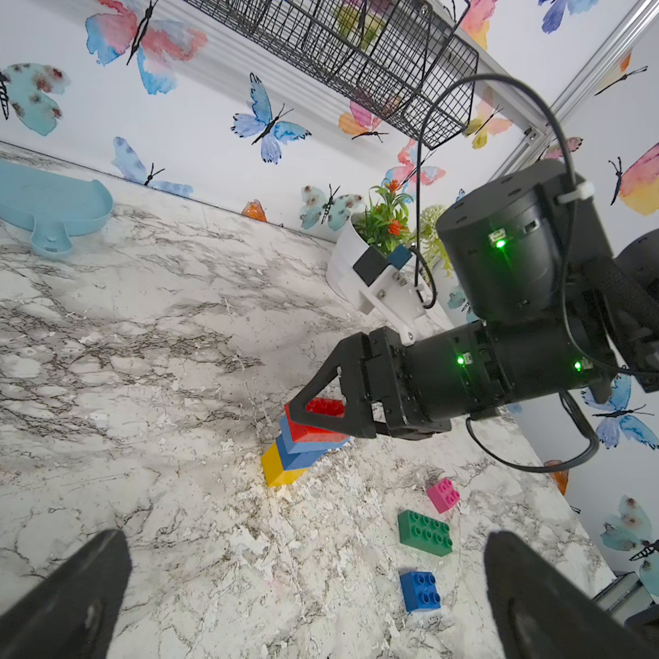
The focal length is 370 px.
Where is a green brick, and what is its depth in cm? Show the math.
Position in the image: (424, 534)
Edge pixels: (398, 524), (452, 542)
Span in the image = sqrt((452 - 398)**2 + (542 - 524)**2) = 57 px
Actual span ~ 7.0 cm
Distance = focal length * actual span / span in the image = 370 * 7.0 / 57 = 45.4 cm
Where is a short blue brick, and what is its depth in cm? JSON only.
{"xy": [296, 461], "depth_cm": 34.1}
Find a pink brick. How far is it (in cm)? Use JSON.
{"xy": [442, 492], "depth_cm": 48.6}
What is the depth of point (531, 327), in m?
0.194
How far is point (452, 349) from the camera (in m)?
0.222
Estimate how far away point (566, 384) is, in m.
0.191
